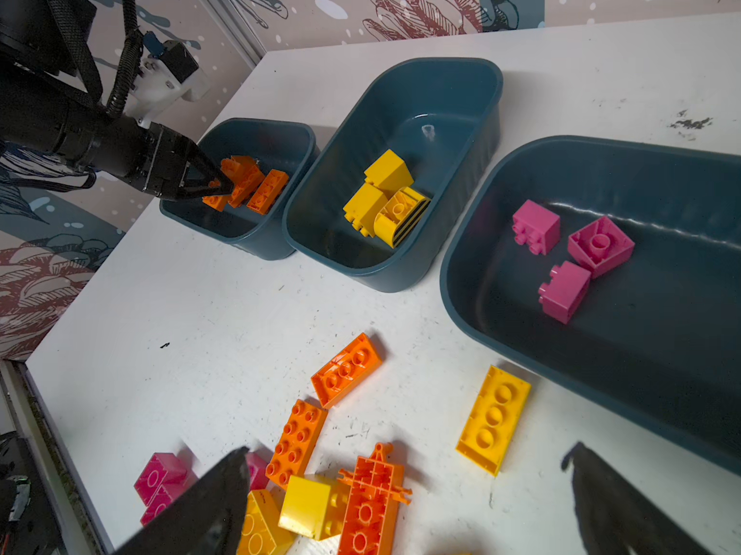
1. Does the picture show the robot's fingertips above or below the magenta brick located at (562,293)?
below
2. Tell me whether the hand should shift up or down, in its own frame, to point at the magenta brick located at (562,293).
down
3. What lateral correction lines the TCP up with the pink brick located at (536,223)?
right by 103 millimeters
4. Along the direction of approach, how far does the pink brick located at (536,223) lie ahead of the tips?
approximately 189 millimeters
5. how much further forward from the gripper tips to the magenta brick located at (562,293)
approximately 138 millimeters
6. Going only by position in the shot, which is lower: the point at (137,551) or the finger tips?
the point at (137,551)
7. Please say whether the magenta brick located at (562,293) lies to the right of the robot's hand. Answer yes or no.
yes
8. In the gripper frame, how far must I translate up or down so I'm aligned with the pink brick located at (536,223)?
up by 7 millimeters
